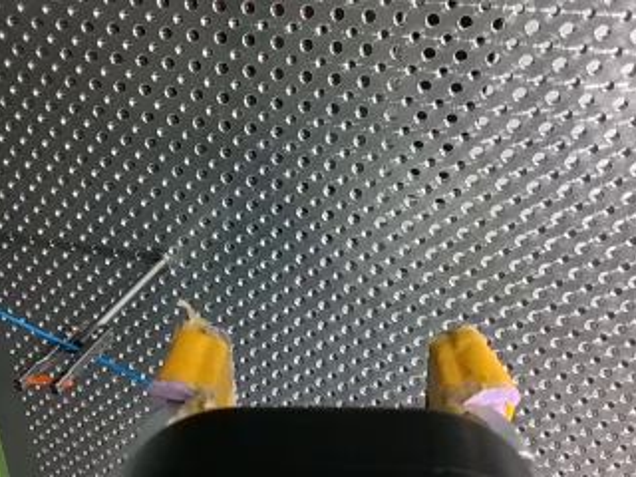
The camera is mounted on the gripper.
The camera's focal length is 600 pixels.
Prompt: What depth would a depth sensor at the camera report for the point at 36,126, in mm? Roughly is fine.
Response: Roughly 474mm

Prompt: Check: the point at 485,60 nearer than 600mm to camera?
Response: Yes

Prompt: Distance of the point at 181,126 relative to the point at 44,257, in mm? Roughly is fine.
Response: Roughly 192mm

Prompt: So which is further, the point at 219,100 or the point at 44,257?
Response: The point at 44,257

